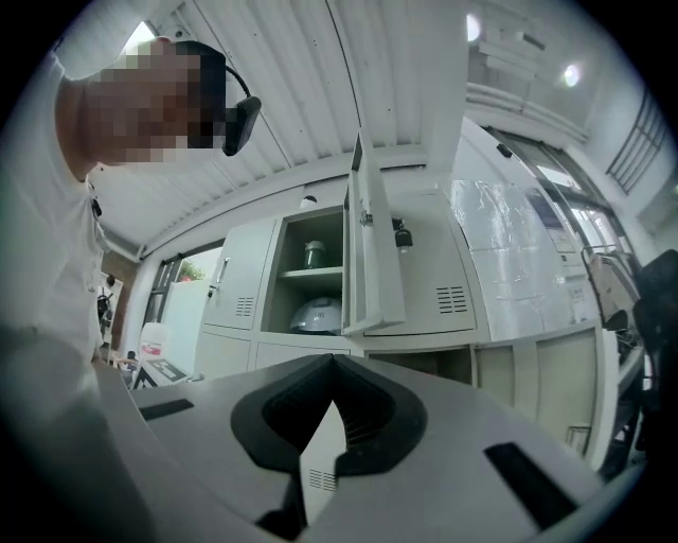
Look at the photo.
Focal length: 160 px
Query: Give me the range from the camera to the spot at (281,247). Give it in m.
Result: around 0.552 m
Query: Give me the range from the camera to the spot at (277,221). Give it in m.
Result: around 0.585 m
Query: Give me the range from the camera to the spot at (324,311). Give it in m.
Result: around 0.552 m
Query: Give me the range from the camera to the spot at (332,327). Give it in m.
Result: around 0.512 m
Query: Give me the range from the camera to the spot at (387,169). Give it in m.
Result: around 1.200 m
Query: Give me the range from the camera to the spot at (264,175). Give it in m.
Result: around 1.427 m
